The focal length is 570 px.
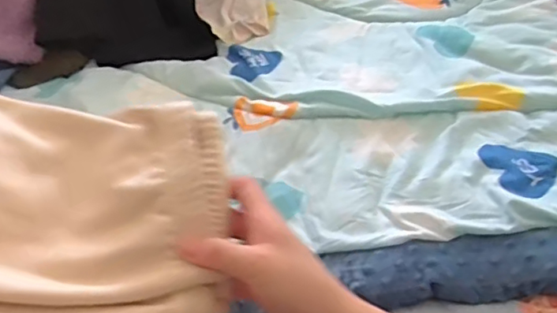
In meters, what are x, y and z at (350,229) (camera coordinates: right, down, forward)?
(0.072, 0.072, 0.582)

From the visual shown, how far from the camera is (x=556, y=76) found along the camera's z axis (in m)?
0.73

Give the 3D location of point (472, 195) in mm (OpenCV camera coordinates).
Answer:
(198, 39, 593)

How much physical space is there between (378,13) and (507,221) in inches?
17.33

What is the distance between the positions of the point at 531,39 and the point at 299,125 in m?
0.37

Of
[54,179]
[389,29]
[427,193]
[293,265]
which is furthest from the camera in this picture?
[389,29]

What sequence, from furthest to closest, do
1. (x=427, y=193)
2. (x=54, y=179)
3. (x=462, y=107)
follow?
(x=462, y=107), (x=427, y=193), (x=54, y=179)

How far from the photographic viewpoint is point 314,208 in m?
0.61

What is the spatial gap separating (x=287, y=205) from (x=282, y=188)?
0.075 feet

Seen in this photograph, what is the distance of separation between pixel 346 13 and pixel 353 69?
0.16 m

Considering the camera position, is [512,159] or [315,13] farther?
[315,13]

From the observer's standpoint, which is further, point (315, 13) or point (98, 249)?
point (315, 13)

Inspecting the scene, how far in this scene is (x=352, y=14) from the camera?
897 millimetres

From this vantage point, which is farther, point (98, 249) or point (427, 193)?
point (427, 193)

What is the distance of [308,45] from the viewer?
82.8cm

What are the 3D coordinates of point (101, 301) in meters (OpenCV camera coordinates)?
(-0.119, 0.097, 0.389)

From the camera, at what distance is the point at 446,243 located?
1.847 feet

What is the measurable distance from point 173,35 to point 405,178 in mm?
423

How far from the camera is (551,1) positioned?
87.2cm

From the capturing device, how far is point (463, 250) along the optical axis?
557 millimetres

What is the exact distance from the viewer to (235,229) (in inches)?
17.73

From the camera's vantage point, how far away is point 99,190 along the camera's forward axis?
0.43 meters

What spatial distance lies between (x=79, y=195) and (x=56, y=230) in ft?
0.10
